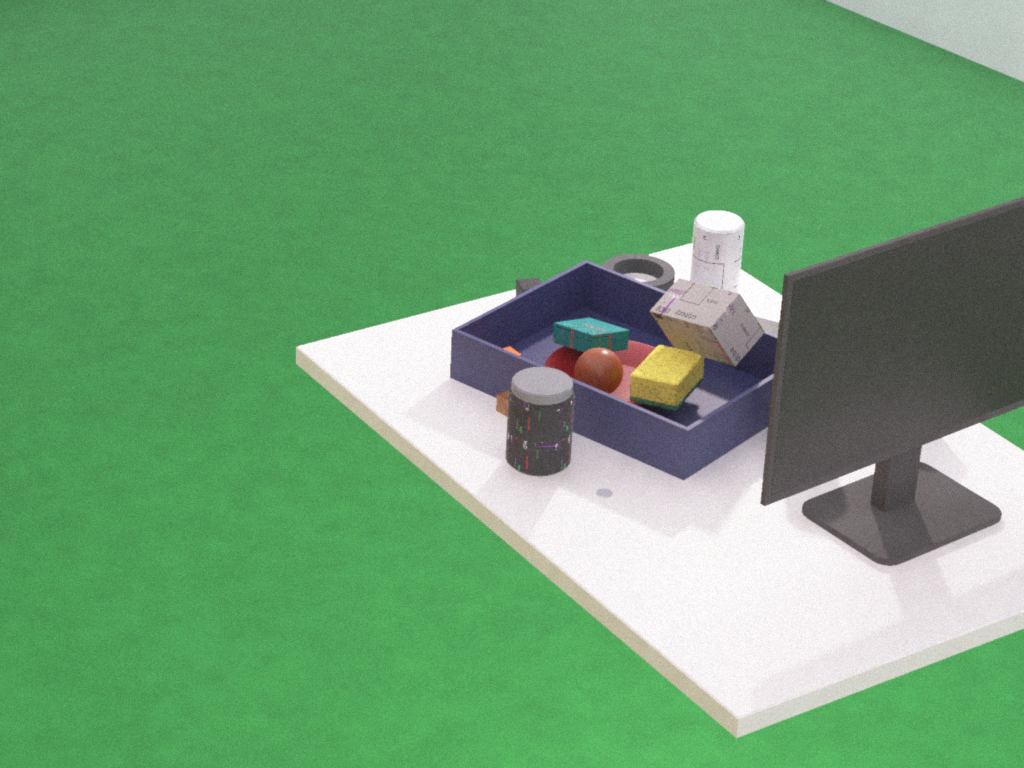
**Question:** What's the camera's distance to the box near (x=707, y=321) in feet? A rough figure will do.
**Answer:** 12

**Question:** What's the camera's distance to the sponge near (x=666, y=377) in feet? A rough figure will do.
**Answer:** 12

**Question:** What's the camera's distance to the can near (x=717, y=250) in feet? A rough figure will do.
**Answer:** 13

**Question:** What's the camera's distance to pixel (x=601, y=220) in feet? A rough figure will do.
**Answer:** 20

